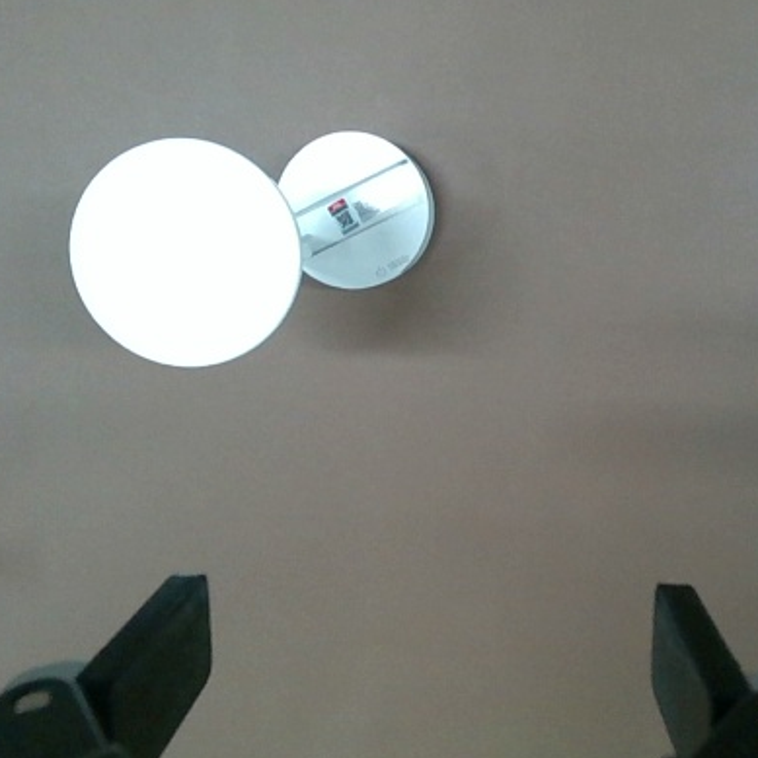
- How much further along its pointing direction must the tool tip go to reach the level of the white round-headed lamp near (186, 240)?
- Roughly 23.0cm.
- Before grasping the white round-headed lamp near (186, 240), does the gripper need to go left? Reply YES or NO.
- YES.
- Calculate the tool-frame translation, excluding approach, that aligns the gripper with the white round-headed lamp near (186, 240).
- 14.0cm to the left and 9.4cm up.
